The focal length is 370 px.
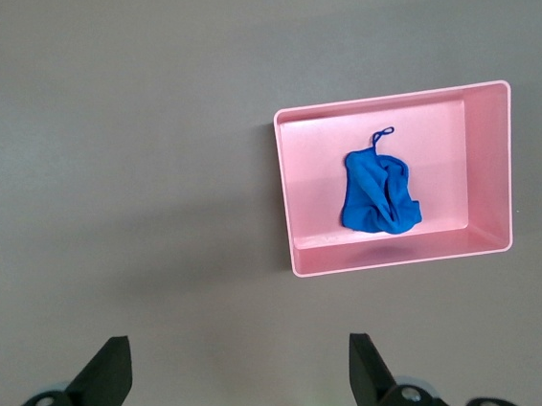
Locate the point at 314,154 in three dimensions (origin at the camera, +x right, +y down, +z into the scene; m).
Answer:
(0.071, -0.079, 0.609)

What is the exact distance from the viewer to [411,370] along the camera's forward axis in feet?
2.23

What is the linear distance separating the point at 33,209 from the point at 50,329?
22.4cm

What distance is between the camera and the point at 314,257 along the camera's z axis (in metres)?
0.60

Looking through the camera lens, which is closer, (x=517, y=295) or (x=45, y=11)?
(x=45, y=11)

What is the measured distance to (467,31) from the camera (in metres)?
0.58

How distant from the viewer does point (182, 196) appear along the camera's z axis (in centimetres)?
61.9

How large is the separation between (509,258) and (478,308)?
105 millimetres

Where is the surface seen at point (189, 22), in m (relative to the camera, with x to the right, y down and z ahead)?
(-0.127, -0.280, 0.571)

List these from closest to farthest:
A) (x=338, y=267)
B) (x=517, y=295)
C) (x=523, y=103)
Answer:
(x=338, y=267) < (x=523, y=103) < (x=517, y=295)

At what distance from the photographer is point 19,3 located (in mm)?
563

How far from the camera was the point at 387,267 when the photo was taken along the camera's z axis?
2.117ft

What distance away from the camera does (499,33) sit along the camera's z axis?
57.8 cm

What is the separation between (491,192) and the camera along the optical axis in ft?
1.86

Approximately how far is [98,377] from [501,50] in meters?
0.69

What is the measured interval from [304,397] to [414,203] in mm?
411

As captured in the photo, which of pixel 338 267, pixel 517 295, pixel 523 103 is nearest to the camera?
pixel 338 267

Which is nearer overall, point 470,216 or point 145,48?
point 145,48

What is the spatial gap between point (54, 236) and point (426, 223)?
639mm

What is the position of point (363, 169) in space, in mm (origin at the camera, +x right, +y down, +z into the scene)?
(142, -51, 575)

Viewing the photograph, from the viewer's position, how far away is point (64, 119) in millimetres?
594

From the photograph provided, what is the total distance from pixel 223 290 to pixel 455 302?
16.19 inches

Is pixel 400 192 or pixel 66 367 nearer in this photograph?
pixel 400 192
